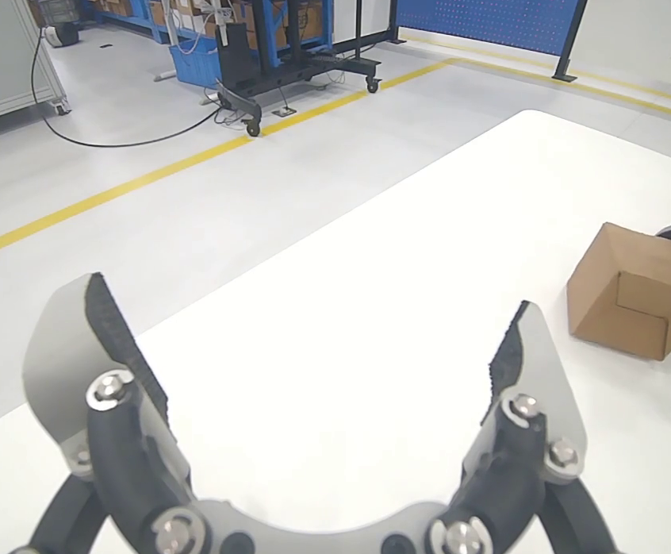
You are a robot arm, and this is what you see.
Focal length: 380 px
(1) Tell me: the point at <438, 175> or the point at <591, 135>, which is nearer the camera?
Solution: The point at <438, 175>.
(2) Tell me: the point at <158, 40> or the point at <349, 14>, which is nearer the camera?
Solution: The point at <349, 14>.
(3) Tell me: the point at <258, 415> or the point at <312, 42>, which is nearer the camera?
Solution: The point at <258, 415>.
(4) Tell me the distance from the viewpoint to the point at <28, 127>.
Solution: Roughly 2.19 m.
